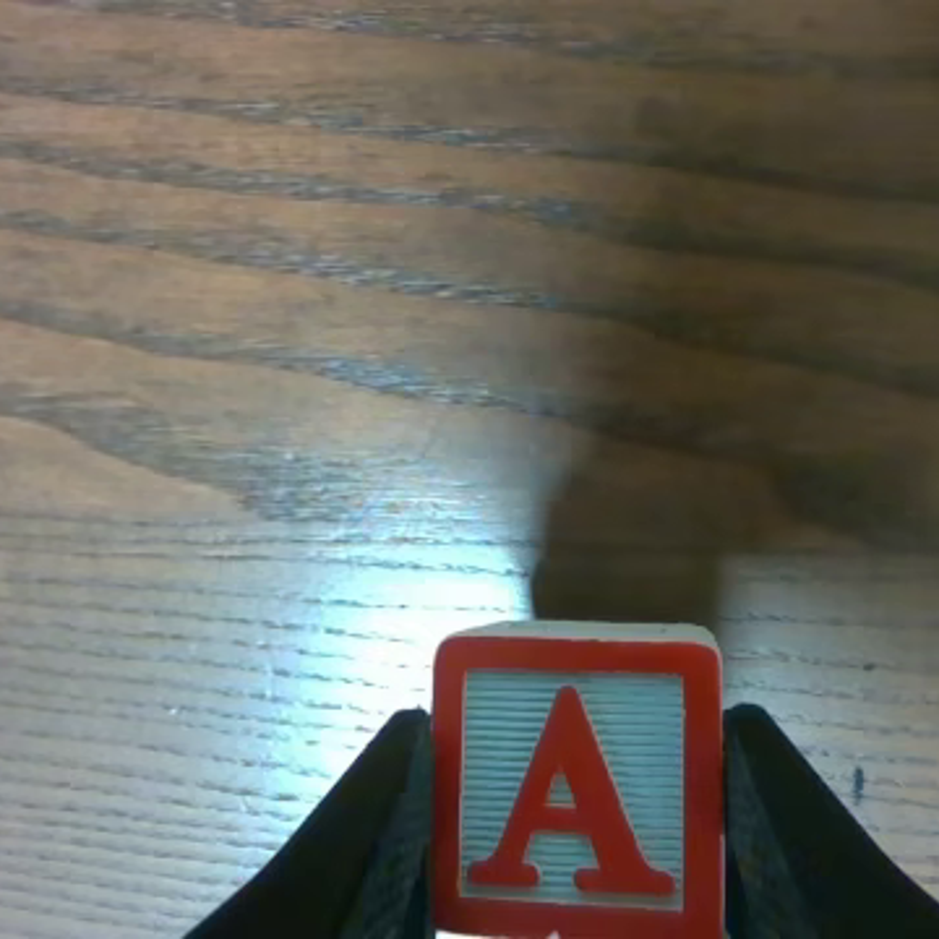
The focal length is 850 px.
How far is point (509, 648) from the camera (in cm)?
8.4
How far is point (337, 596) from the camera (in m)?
0.129
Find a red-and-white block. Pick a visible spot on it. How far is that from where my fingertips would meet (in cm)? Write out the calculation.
Where the fingertips would meet: at (561, 776), depth ~ 9.5 cm
Red-and-white block: at (575, 702), depth ~ 8.2 cm
Ahead = object depth - fingertip depth = 8.2 - 9.5 = -1.3 cm
Right of the fingertips ~ 0.1 cm
Down from the fingertips ~ -1.2 cm
Distance = sqrt(ahead**2 + right**2 + down**2) = sqrt((-1.3)**2 + 0.1**2 + (-1.2)**2) = 1.8 cm
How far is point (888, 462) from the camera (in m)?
0.116
